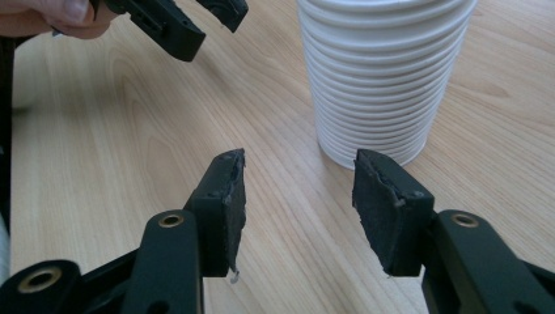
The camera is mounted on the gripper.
Would you say pixel [196, 216] is behind pixel [279, 191], depth-wise, from the camera's view? (Y/N)
Answer:
N
i need the depth for pixel [470, 80]
(Unit: cm)
Answer:
20.3
How much distance separates the camera from pixel [397, 289] in cm?
Answer:
14.2
Check if pixel [100, 113] is closer to camera than pixel [401, 270]. (Y/N)
Answer:
N
Distance from pixel [538, 132] to pixel [397, 289] in cm?
Answer:
13.1
Estimate the distance from the camera to pixel [538, 132]. (Unit: cm)
Answer:
17.1
Judging from the image, how far is pixel [401, 270] from pixel [279, 191] in cm?
Answer:
11.4
